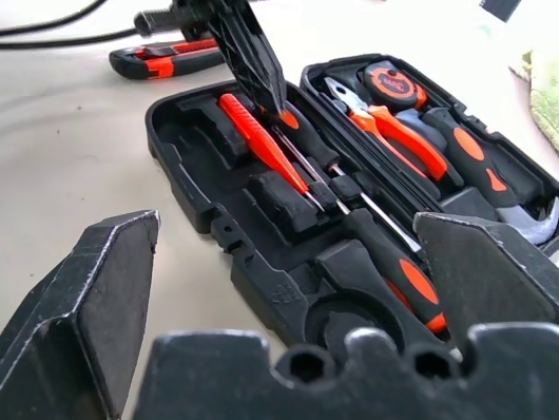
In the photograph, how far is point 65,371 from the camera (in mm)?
60

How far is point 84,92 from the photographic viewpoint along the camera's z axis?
12.85 inches

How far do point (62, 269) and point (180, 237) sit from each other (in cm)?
19.4

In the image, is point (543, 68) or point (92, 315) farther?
point (543, 68)

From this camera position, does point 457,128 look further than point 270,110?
Yes

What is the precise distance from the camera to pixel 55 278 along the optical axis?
6.5cm

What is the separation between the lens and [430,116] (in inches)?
14.78

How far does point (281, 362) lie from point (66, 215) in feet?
0.77

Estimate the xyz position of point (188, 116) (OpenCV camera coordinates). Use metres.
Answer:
(-0.068, -0.070, 0.308)

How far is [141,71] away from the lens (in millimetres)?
342

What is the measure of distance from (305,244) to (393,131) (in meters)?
0.14

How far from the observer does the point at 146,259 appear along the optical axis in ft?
0.31

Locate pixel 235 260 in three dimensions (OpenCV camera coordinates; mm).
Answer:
(-25, 28, 233)

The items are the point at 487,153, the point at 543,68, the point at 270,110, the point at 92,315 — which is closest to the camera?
the point at 92,315

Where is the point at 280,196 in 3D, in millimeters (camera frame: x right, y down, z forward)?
(0, -9, 272)

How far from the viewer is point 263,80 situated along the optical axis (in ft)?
0.91

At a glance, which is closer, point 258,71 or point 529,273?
point 529,273

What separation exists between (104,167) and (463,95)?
1.232ft

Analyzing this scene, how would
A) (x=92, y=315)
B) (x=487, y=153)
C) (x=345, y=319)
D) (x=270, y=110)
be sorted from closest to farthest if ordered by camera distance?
(x=92, y=315) → (x=345, y=319) → (x=270, y=110) → (x=487, y=153)

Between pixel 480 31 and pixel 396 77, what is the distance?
28.1 cm

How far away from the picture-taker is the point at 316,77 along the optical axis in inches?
14.99

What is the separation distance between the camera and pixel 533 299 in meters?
0.07

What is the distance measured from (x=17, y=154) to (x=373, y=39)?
0.39 meters
